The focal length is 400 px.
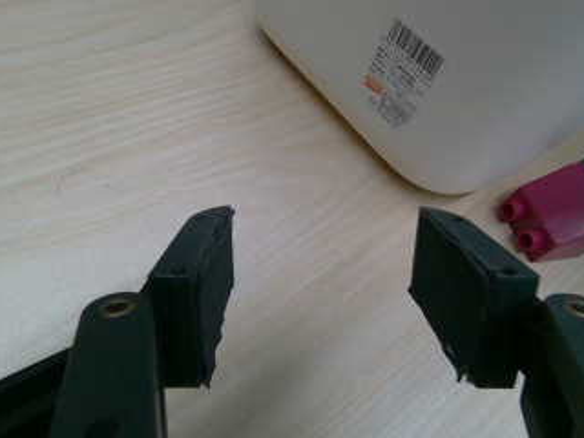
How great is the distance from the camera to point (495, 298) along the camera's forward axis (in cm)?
7.1

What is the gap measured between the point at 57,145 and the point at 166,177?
0.046 metres

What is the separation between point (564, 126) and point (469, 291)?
13.5cm

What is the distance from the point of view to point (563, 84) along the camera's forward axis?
0.127 m

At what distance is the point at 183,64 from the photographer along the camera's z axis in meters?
0.200

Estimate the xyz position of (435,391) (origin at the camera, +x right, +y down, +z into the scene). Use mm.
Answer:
(49, 59, 135)

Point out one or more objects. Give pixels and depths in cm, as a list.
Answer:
- magenta brick (566, 210): 16.4 cm

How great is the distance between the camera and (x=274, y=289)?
5.64 inches

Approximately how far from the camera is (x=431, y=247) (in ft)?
0.303

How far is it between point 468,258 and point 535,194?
0.121m

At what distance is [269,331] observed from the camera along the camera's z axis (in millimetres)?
134

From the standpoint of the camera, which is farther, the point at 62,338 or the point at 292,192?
the point at 292,192

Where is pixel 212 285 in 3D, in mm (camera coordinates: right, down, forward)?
(-16, 14, 81)

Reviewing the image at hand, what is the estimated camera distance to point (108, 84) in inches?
7.19

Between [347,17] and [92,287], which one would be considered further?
[347,17]

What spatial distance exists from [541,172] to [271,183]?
0.492 feet

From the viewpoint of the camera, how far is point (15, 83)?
172mm

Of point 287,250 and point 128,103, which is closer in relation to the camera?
point 287,250
